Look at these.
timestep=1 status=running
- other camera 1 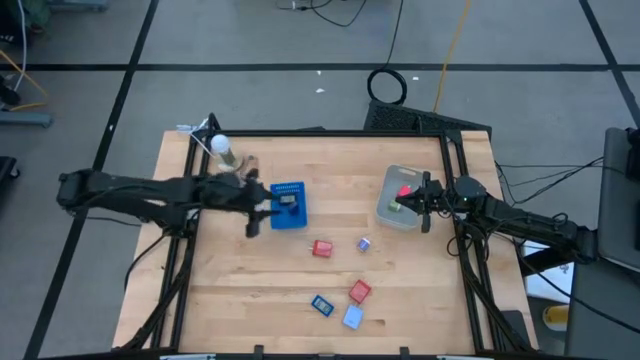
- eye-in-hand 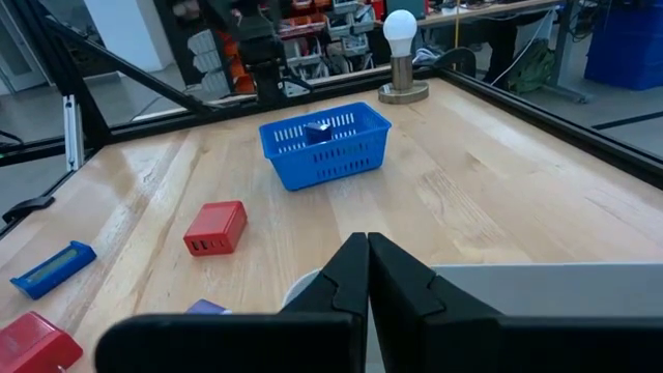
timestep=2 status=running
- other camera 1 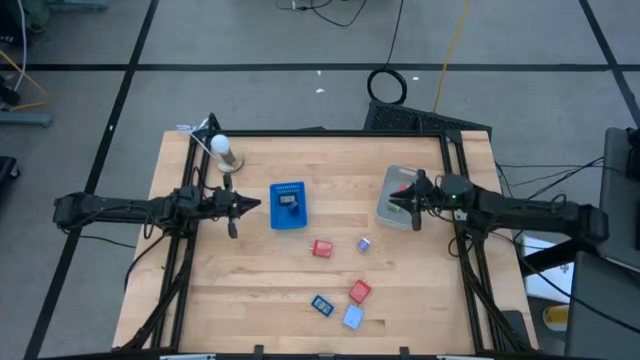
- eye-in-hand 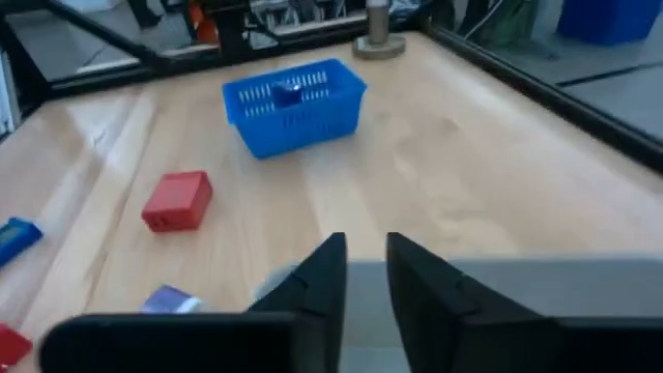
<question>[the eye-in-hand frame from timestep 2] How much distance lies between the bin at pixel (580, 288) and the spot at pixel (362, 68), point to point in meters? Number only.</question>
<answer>0.477</answer>
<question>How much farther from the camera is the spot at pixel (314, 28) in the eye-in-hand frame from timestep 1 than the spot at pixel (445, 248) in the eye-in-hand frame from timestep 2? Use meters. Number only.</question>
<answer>1.917</answer>
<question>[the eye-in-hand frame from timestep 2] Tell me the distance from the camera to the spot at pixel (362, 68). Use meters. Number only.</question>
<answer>0.560</answer>
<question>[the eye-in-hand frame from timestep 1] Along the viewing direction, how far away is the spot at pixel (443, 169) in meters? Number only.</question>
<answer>0.410</answer>
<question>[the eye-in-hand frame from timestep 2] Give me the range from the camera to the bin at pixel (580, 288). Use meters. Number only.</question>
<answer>0.160</answer>
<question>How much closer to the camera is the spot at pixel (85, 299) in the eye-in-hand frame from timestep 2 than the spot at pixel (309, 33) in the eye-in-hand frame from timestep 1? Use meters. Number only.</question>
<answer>1.961</answer>
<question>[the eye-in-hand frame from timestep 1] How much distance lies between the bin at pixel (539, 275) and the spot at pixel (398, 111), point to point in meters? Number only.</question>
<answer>0.459</answer>
